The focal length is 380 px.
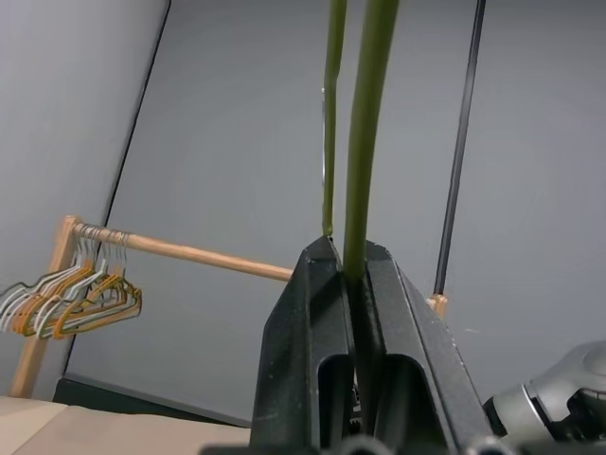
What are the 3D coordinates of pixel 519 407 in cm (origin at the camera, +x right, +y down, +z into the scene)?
(20.5, 16.5, 34.4)

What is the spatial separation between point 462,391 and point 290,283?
0.120 feet

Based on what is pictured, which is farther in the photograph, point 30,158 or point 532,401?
point 30,158

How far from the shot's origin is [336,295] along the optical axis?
7.1 centimetres

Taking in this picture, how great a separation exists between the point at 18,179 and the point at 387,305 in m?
1.121

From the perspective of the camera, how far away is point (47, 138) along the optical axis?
97.7cm

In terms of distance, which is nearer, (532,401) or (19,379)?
(532,401)

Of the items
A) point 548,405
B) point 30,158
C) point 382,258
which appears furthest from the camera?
point 30,158

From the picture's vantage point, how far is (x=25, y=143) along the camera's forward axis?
0.915 metres

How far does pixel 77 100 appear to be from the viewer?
1.051m

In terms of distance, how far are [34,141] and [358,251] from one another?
1.134 metres

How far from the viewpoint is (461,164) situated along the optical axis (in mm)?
1274

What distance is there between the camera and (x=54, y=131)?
0.994 m

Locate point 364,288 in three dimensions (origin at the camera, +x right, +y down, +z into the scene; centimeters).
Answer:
(1.2, 1.1, 7.3)

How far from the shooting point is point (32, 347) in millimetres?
647

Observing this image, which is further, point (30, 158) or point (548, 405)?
point (30, 158)

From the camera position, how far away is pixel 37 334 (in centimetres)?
54.7

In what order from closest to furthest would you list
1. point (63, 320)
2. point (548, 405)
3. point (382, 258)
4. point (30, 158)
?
1. point (382, 258)
2. point (548, 405)
3. point (63, 320)
4. point (30, 158)

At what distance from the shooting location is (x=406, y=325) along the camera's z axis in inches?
2.60

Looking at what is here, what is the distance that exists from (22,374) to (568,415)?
31.27 inches

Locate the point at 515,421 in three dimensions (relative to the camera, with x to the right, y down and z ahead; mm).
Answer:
(200, 177, 341)

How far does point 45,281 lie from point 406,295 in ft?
2.346

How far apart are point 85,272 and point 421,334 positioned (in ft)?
2.427
